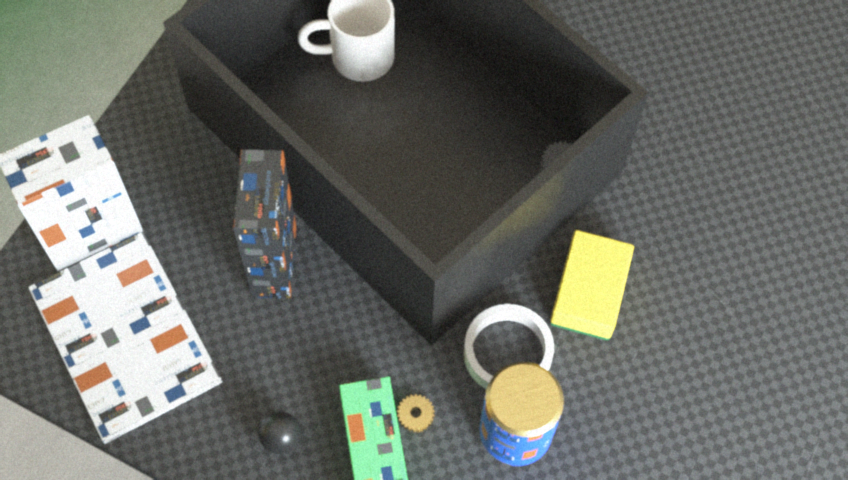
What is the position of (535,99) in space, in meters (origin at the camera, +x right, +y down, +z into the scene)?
(0.127, -0.160, 1.444)

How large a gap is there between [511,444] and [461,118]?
0.41 metres

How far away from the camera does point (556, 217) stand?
134.9 centimetres

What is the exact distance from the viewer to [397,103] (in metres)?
1.46

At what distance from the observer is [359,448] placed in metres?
1.25

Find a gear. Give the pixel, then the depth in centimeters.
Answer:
[420, 406], 129.8 centimeters

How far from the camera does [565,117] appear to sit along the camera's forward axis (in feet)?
4.65

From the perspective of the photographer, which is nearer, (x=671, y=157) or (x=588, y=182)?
(x=588, y=182)

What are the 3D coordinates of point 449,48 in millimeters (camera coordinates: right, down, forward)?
(30, -225, 1492)

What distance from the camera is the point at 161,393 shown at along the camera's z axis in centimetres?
129.8

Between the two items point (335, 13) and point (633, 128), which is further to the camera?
point (335, 13)

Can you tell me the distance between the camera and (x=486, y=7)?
1389 millimetres

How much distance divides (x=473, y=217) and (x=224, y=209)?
0.901ft

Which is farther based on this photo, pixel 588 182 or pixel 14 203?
pixel 14 203

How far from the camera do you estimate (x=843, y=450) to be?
129.4 centimetres

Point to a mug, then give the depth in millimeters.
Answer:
[352,50], 1416 millimeters

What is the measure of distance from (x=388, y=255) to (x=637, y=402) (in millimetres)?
307

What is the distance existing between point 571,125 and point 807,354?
355 mm

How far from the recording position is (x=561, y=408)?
1197mm
